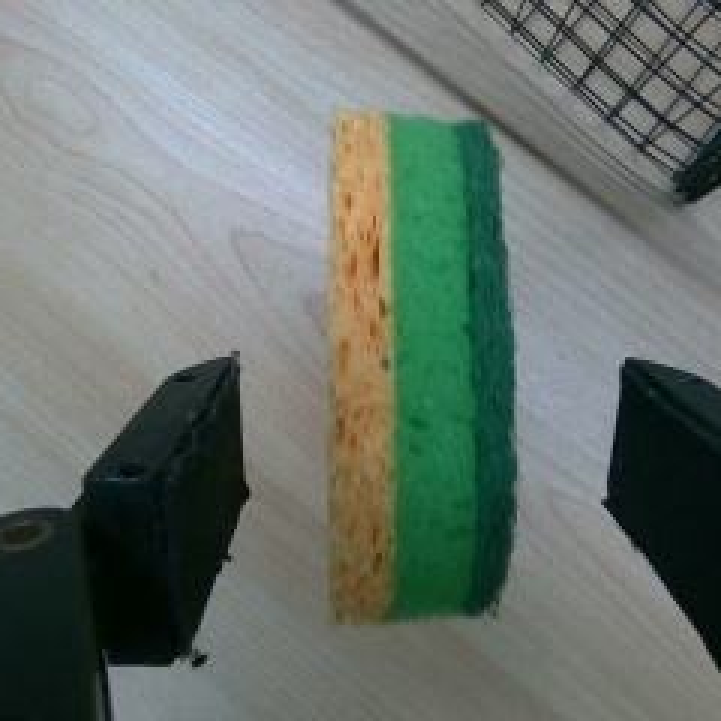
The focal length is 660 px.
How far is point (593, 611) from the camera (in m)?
0.184
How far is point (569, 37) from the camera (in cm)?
19.7
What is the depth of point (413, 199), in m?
0.094
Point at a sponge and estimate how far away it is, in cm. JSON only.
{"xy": [419, 298], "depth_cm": 9.1}
